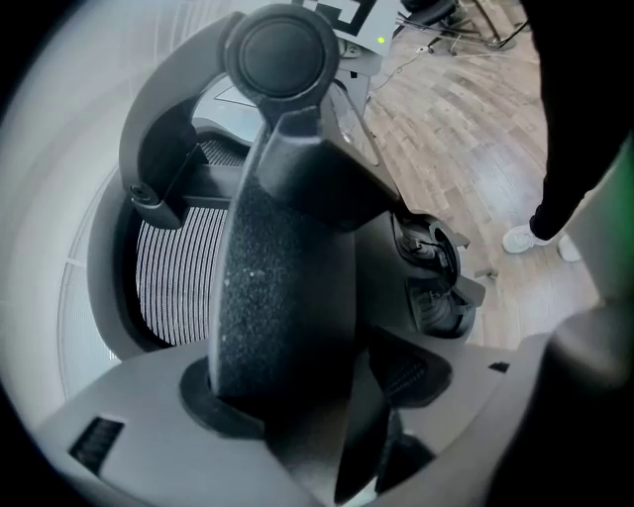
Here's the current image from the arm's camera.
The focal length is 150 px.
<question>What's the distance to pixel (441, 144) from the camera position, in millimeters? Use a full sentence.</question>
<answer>The distance between the lens and pixel (441, 144) is 725 mm.</answer>
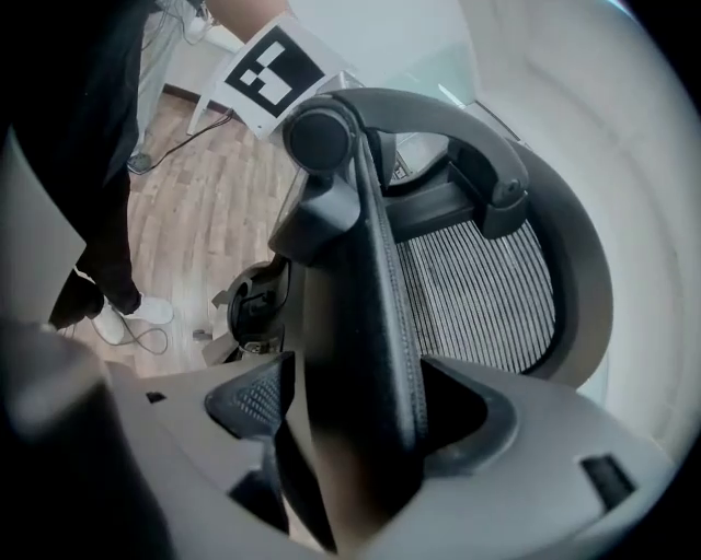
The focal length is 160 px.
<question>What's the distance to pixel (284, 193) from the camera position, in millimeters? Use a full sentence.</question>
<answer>The distance between the lens and pixel (284, 193) is 1386 mm.</answer>
